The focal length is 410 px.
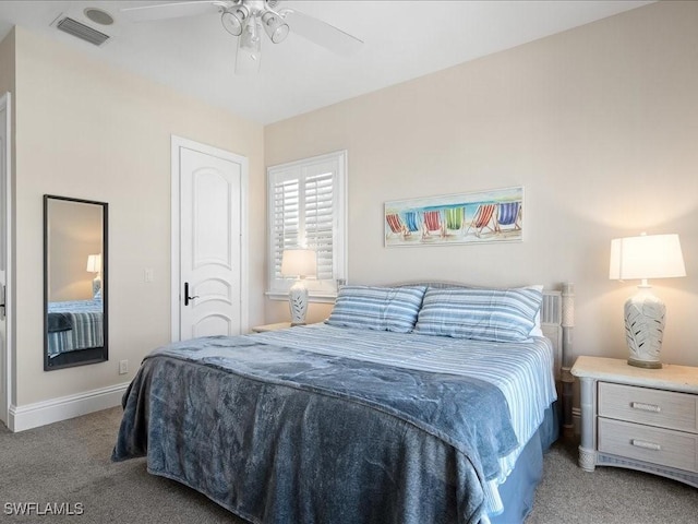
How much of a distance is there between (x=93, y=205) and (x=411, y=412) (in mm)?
3125

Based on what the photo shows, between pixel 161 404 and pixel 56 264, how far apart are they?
5.66 feet

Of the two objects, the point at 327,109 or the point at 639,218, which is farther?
the point at 327,109

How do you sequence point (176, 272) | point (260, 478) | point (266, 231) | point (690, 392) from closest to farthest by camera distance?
point (260, 478)
point (690, 392)
point (176, 272)
point (266, 231)

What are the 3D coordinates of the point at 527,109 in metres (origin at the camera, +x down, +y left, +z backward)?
(-1.14, -1.34, -3.10)

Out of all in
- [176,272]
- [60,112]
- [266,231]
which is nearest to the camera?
[60,112]

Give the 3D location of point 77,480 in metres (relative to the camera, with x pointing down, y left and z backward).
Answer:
(1.18, 1.46, -2.22)

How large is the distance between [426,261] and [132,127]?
111 inches

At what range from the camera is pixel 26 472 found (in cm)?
232

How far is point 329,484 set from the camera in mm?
1462

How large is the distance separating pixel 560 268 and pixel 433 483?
218 cm

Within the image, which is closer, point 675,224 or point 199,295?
point 675,224

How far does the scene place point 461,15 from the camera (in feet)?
9.05

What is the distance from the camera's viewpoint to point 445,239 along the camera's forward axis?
3.43 meters

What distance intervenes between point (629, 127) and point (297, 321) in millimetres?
3073

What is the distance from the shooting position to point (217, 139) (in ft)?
14.2

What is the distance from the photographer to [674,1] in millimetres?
2578

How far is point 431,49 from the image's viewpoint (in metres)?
3.18

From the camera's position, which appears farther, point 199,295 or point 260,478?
point 199,295

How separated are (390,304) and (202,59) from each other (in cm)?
249

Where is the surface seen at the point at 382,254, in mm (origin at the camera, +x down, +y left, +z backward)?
(-66, -308, -3828)

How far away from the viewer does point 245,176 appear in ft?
15.0

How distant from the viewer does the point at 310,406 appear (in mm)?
1556
